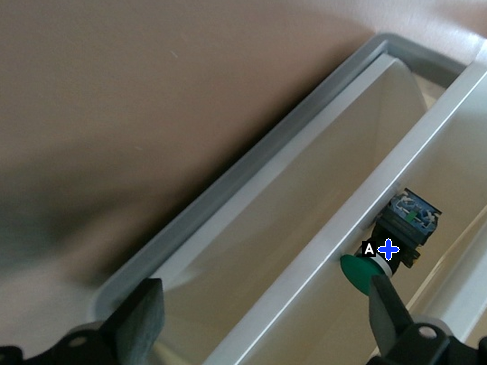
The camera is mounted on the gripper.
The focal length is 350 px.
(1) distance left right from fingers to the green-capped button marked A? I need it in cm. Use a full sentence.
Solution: The lateral shift required before the jaws line up with the green-capped button marked A is 7.6 cm right.
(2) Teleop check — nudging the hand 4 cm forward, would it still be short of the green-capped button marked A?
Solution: Yes.
